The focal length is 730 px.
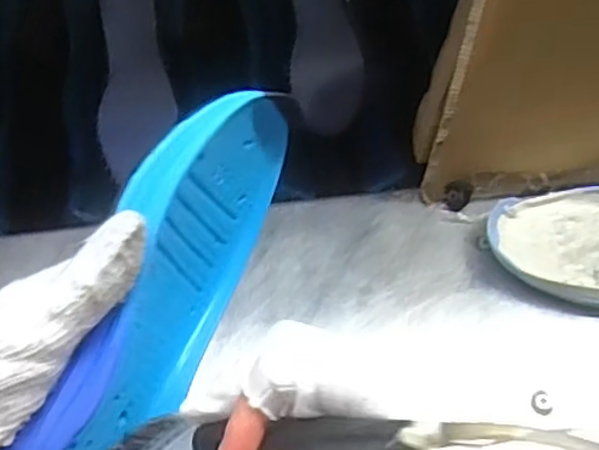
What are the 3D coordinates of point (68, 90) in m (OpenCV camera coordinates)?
(-0.237, -0.138, 0.732)

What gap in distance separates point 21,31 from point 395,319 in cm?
51.7

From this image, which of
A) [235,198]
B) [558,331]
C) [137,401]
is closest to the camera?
[137,401]

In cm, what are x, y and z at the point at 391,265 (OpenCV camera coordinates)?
(7.6, 3.4, 61.1)

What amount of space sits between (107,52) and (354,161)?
0.27 metres

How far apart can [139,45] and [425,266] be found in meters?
0.35

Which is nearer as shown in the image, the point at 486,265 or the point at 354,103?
the point at 486,265

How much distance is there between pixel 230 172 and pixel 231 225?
0.03 m

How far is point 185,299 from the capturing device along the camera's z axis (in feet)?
1.20

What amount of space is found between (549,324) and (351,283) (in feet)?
0.52

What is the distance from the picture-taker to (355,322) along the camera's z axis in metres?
0.58

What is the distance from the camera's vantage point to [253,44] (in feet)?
2.58

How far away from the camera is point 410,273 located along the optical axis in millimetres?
610

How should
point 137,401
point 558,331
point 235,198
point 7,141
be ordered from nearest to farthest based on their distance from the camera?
point 137,401 → point 235,198 → point 558,331 → point 7,141

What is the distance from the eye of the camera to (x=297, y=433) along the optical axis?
0.28 meters

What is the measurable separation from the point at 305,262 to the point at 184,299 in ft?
0.81

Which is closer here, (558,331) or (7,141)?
(558,331)

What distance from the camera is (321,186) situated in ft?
2.35

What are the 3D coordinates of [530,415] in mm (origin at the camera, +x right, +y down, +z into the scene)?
(170, 140, 555)

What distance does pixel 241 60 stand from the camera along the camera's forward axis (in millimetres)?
786

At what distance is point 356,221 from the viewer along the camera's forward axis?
63.0 cm

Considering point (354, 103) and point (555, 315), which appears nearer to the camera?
point (555, 315)

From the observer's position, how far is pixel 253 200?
15.10 inches
